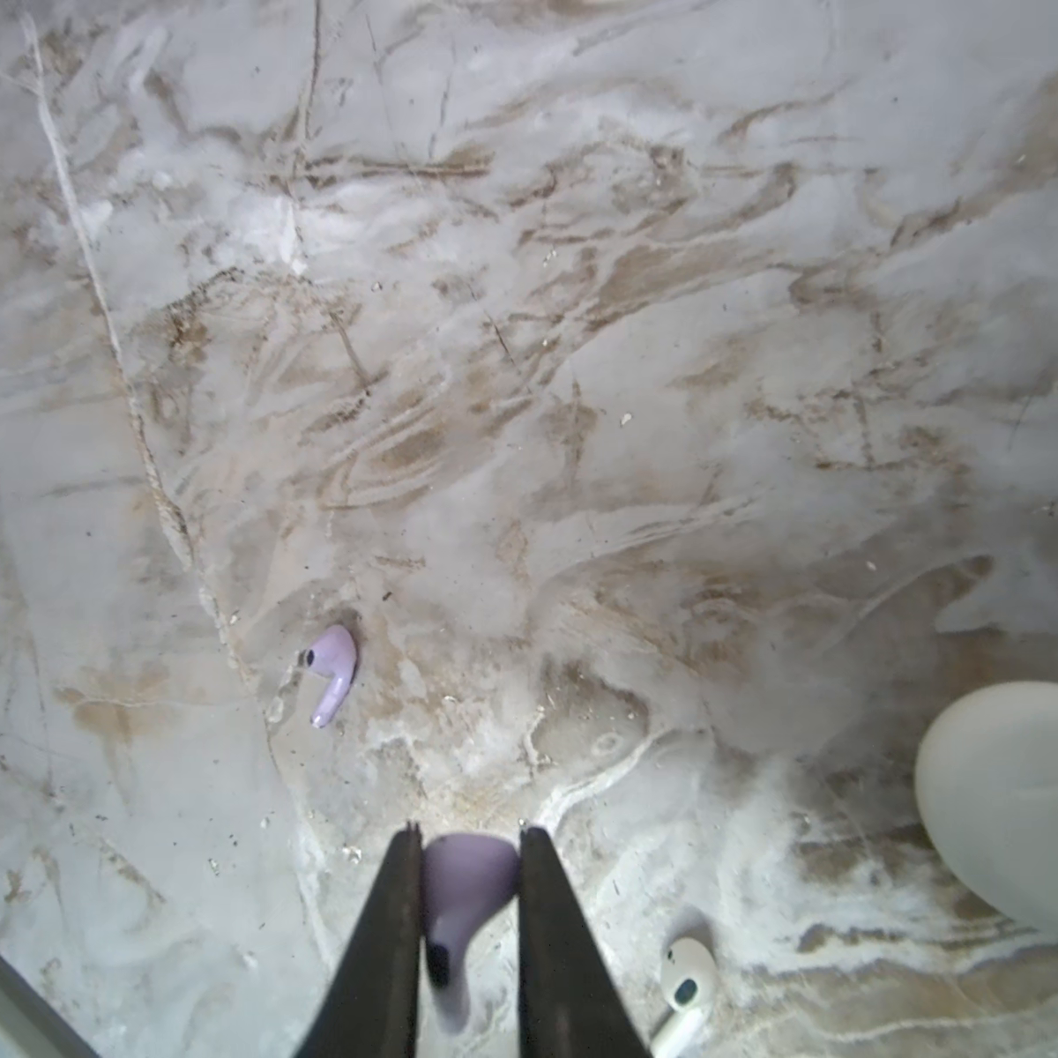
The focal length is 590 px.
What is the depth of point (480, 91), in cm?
21.6
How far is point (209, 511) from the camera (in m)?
0.230
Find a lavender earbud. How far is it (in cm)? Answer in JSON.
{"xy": [328, 655], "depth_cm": 19.1}
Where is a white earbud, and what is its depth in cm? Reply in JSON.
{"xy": [687, 960], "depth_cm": 15.5}
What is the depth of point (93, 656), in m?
0.239
